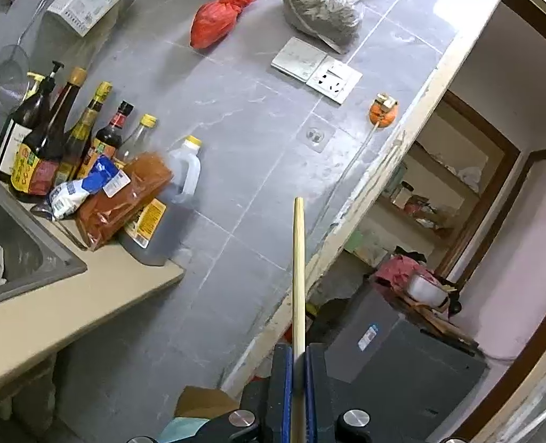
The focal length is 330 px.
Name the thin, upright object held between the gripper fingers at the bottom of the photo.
A wooden chopstick or thin stick
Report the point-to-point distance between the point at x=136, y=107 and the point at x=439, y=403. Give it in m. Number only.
1.376
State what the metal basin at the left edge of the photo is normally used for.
It is normally used for washing dishes, food or hands.
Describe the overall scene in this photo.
This is a tilted view of a kitchen with grey tiled walls and a light-coloured counter holding bottles and packets beside a metal sink. An open doorway on the right shows shelves and a dark, boxy object with items piled on it. Gripper fingers holding a thin wooden stick are visible at the bottom.
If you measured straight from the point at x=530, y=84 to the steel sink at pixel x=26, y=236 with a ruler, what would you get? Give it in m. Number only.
2.277
